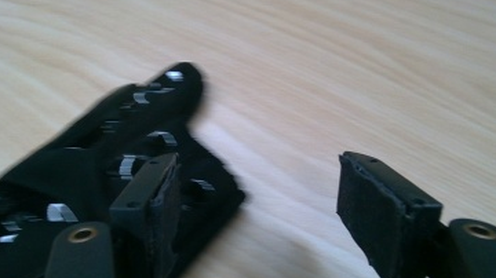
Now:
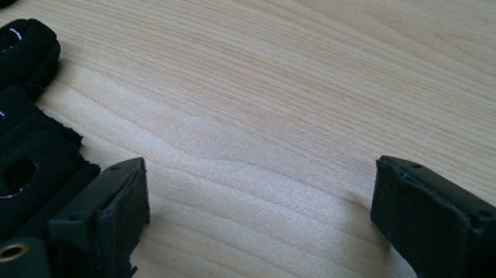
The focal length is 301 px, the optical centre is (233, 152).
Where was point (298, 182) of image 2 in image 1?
hidden
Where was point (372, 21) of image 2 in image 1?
[472, 90]
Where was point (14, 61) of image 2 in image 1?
[177, 97]
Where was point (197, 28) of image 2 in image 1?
[313, 80]
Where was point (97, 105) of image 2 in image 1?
[232, 139]
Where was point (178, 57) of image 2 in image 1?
[298, 104]
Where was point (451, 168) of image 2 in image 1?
out of view
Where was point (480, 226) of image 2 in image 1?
on the gripper
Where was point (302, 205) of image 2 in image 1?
hidden
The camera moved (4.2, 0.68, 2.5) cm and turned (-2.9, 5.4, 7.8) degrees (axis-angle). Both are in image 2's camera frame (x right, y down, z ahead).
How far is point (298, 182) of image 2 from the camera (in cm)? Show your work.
In image 1: hidden, so can't triangulate
Estimated depth ≈ 11.1 cm
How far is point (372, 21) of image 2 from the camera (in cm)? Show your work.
In image 1: (472, 90)
Lens distortion: small
Without the rotation = (472, 90) rotated by (2.9, -5.4, -7.8) degrees = (421, 50)
Shift in x = 421 - 372 = 49 px
Pixels from centre = 421 - 233 = 188 px
Depth = (focal length · move right - pixels from centre · move ahead) / shift = (301 · 4.2 - 188 · 2.5) / 49 = (1264.2 - 470) / 49 = 794.2 / 49 = 16.2 cm
